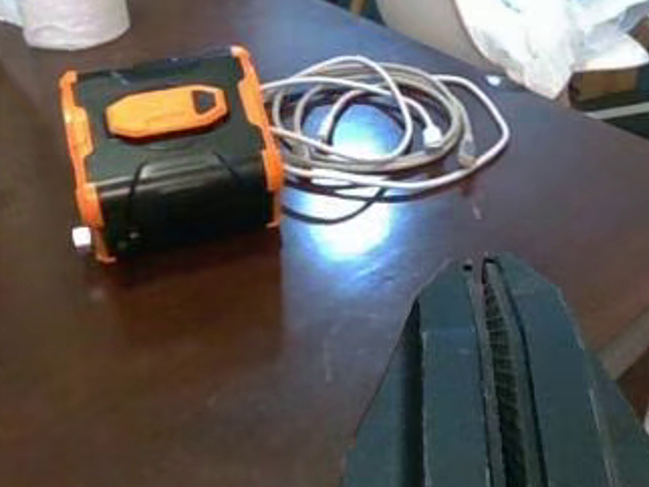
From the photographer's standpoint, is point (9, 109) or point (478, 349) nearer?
point (478, 349)

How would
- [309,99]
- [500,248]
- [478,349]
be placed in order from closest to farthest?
1. [478,349]
2. [500,248]
3. [309,99]

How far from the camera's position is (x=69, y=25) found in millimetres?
579

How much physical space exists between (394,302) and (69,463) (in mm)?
141

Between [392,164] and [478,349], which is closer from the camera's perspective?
[478,349]

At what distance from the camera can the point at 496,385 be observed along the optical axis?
8.0 cm

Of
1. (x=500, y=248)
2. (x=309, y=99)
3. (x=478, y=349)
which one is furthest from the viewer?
(x=309, y=99)

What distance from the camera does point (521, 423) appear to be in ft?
0.242

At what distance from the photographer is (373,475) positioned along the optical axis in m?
0.074

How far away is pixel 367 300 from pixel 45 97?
29.4 cm

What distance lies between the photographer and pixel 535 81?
100.1 cm

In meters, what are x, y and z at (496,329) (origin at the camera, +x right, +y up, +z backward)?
(0.018, -0.009, -0.085)

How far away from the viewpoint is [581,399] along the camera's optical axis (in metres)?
0.076

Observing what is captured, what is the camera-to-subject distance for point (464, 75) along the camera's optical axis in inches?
20.34

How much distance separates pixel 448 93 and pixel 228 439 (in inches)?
10.35

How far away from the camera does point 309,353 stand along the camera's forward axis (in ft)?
1.103

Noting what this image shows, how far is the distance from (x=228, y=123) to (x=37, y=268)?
113 mm

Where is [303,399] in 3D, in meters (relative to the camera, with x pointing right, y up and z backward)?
(-0.007, -0.058, -0.317)

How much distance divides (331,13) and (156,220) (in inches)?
12.56

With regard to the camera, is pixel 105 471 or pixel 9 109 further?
pixel 9 109

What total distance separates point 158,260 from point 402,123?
16.6cm

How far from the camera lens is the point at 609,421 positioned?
0.075 meters

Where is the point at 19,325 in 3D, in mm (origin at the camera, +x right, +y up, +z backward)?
(-129, -34, -362)
